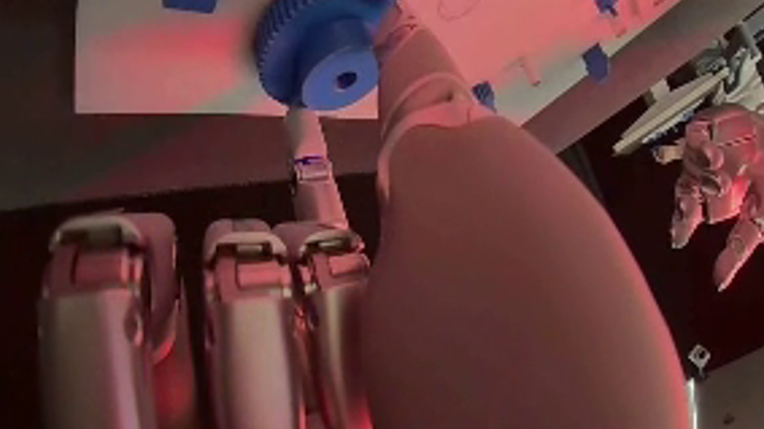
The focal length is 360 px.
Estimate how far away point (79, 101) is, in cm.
10.6
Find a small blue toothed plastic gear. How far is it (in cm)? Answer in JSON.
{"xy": [322, 36], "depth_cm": 11.7}
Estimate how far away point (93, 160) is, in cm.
13.9
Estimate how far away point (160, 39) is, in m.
0.105
